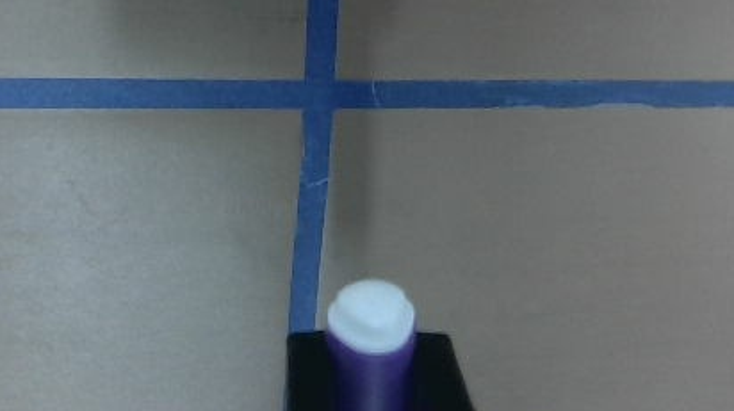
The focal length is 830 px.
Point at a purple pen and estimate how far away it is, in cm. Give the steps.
Pixel: (373, 312)
Edges: (337, 395), (408, 395)
Size in pixels = 408 - 337 = 71 px
Actual size: about 1.2 cm
Distance from the camera = focal length * actual size / size in pixels = 830 * 1.2 / 71 = 14.0 cm
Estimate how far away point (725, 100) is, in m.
0.297
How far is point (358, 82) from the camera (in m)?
0.272
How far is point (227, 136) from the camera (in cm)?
27.1
